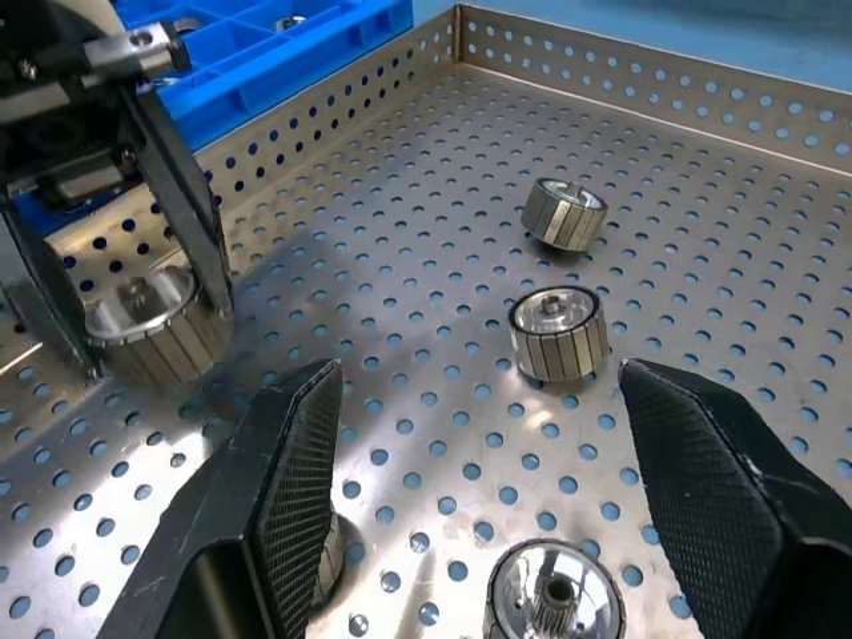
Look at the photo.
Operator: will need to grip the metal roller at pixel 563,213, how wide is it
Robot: 3.4 centimeters
